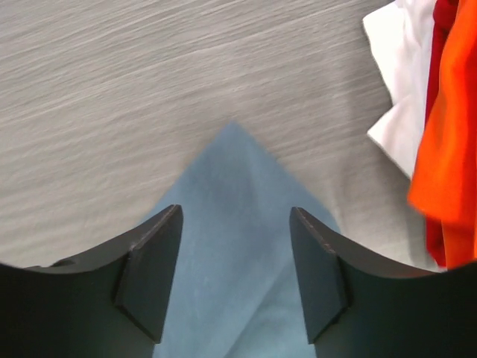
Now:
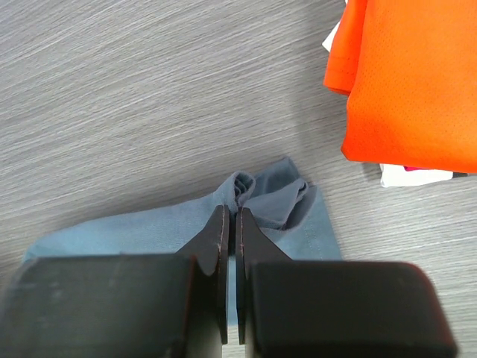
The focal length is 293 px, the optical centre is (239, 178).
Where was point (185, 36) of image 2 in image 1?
[217, 113]
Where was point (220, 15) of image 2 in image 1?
[257, 93]
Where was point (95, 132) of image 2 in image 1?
[105, 212]
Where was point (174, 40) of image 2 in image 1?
[204, 116]
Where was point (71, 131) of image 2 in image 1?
[75, 210]
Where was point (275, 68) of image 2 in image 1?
[318, 153]
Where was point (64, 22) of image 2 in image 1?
[70, 86]
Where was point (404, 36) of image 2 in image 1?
out of view
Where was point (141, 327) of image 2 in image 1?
on the gripper
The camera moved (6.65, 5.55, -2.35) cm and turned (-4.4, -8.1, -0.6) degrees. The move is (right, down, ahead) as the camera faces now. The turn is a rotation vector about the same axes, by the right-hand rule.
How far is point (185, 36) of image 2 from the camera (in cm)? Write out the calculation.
In image 1: (217, 113)
Lens distortion: small
Corrected for the turn = (217, 113) rotated by (4.4, 8.1, 0.6) degrees = (259, 89)
Parallax in x = 259 - 185 = 74 px
Pixels from centre = 259 - 239 = 20 px
Depth = (focal length * move right - pixels from centre * move ahead) / parallax = (293 * 6.65 - 20 * (-2.35)) / 74 = (1948.45 - (-47)) / 74 = 1995.45 / 74 = 27.0 cm
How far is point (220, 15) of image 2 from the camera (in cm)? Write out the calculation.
In image 1: (257, 93)
Lens distortion: small
Corrected for the turn = (257, 93) rotated by (4.4, 8.1, 0.6) degrees = (301, 66)
Parallax in x = 301 - 220 = 81 px
Pixels from centre = 301 - 239 = 62 px
Depth = (focal length * move right - pixels from centre * move ahead) / parallax = (293 * 6.65 - 62 * (-2.35)) / 81 = (1948.45 - (-145.7)) / 81 = 2094.15 / 81 = 25.9 cm
